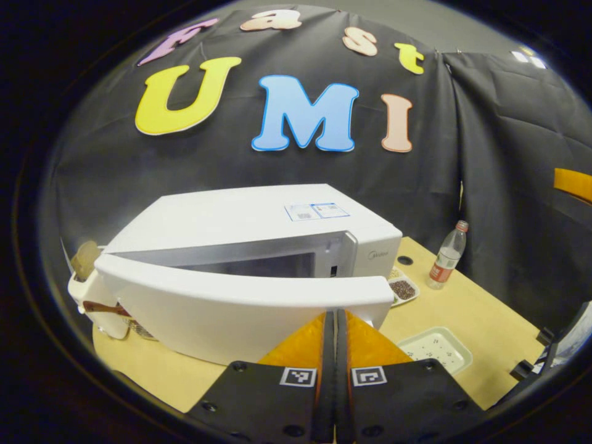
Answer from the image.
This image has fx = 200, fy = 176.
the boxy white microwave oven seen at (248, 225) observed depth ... 25 centimetres
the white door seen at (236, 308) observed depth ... 13 centimetres
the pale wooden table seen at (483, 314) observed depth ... 28 centimetres
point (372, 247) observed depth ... 23 centimetres
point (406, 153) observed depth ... 67 centimetres
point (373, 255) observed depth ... 24 centimetres
